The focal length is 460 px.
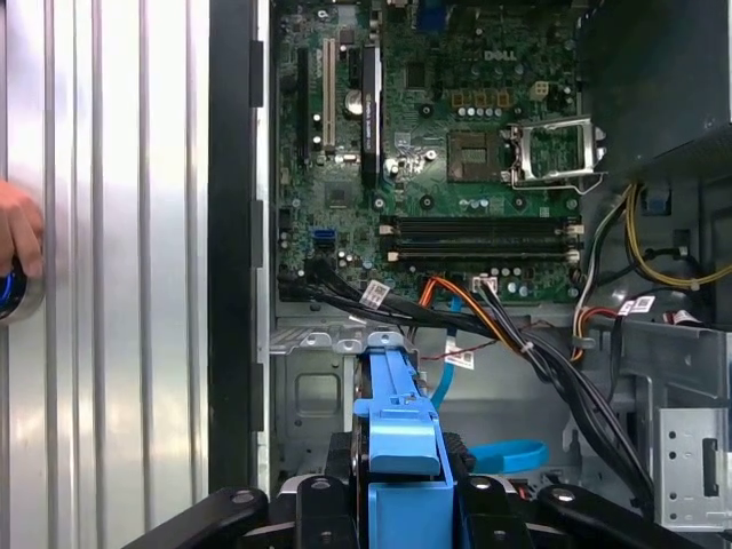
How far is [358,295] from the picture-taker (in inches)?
11.93

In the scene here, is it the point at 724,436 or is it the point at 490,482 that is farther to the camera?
the point at 724,436

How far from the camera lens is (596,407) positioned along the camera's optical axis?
28.4cm

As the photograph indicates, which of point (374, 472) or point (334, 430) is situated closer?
point (374, 472)

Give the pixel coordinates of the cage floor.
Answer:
(311, 395)

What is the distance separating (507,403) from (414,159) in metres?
0.218

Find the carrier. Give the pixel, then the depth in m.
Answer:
(395, 439), 0.117 m

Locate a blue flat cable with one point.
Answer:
[506,456]

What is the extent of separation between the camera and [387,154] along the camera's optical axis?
36.8 cm

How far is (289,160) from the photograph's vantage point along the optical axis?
0.367 m

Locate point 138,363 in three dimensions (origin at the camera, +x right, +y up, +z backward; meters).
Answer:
(-0.189, -0.071, -0.382)

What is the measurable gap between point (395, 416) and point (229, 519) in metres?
0.051

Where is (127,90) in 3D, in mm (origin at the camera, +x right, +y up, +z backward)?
(-201, 161, -384)

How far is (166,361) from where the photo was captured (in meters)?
0.382

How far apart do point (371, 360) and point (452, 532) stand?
0.323 feet

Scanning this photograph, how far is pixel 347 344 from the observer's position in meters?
0.224

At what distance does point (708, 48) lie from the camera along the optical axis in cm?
24.4

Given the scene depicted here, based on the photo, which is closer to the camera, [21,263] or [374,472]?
[374,472]

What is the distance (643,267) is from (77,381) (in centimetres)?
46.4

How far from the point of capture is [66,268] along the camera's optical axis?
381mm
